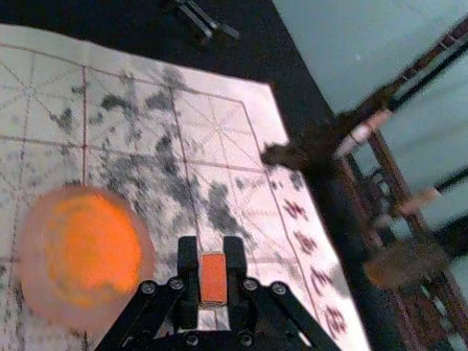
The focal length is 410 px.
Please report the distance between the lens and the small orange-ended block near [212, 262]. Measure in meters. 0.153 m
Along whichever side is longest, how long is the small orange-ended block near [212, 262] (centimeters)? 1.8 cm
